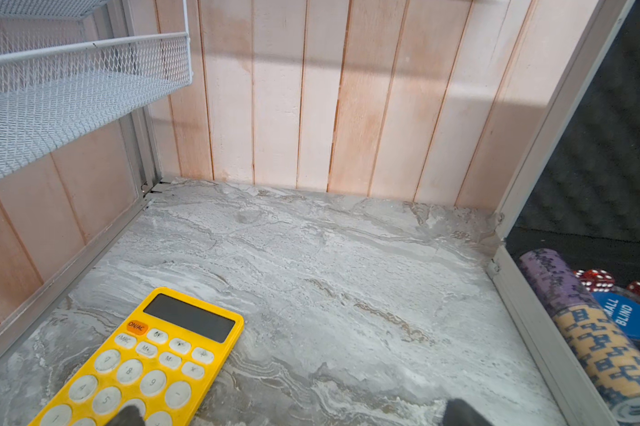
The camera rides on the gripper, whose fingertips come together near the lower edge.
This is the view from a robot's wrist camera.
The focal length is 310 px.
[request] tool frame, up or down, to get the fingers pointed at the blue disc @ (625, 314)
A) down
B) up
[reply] A
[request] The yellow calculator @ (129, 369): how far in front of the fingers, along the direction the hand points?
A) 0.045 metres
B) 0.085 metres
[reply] B
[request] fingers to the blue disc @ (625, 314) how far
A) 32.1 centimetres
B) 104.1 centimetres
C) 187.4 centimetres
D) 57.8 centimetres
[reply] A
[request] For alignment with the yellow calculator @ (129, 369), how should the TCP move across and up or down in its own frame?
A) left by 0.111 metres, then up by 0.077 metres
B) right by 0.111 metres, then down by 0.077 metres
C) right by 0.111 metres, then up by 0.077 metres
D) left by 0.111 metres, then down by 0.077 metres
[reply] D
